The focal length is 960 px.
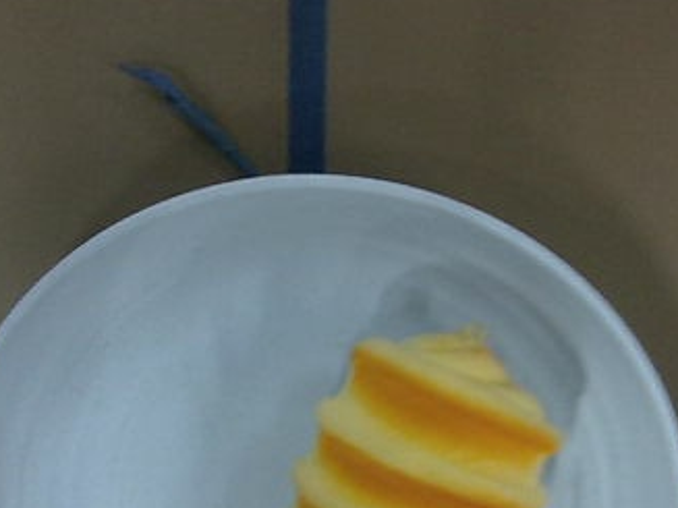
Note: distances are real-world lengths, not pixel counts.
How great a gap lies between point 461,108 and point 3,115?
121 mm

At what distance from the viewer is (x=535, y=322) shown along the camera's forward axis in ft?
0.832

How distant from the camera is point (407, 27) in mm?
253

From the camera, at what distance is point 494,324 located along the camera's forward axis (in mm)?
260

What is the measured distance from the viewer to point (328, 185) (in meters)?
0.231

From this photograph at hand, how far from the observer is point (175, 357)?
269mm

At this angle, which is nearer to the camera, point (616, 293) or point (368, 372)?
point (368, 372)

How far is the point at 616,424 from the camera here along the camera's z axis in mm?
252

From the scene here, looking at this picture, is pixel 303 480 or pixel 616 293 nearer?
pixel 303 480

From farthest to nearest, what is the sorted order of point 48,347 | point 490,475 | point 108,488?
point 108,488 → point 48,347 → point 490,475

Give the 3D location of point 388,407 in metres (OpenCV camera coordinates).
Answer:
(0.012, 0.037, 0.229)

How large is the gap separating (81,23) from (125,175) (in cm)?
4.0

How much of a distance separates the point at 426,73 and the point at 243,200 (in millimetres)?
60

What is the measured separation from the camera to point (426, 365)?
0.230 metres

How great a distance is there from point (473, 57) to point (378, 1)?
0.028m

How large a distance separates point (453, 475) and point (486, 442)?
1.1 centimetres

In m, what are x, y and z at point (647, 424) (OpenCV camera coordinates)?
(0.079, 0.043, 0.242)

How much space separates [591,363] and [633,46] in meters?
0.082

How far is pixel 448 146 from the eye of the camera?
0.845 ft

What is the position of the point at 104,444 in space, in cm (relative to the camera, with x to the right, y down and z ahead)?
(-6.7, 5.4, 27.4)

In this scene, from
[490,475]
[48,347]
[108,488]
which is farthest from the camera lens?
[108,488]

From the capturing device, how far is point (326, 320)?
26.4cm
